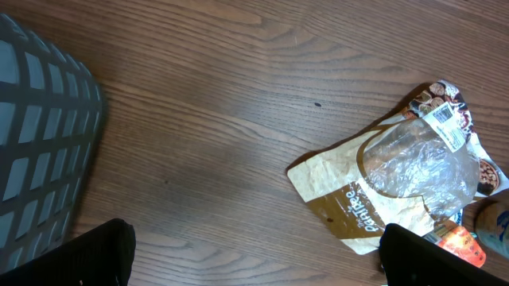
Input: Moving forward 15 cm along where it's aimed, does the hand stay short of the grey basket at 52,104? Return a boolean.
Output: False
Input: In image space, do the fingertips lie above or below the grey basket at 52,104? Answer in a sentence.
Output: In the photo, the fingertips are below the grey basket at 52,104.
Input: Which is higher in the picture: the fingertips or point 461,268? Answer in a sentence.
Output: The fingertips are higher in the picture.
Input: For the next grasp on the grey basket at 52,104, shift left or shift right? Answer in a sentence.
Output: With the gripper as reference, the grey basket at 52,104 sits to the left.
